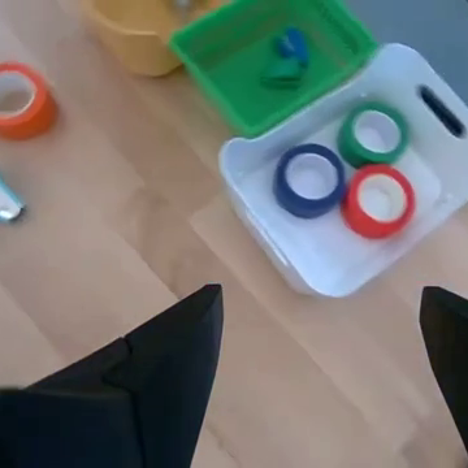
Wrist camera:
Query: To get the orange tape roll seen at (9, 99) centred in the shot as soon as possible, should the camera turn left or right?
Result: left
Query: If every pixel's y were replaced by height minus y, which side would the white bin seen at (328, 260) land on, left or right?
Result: right
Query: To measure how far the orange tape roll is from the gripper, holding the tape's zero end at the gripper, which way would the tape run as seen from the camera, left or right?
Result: left
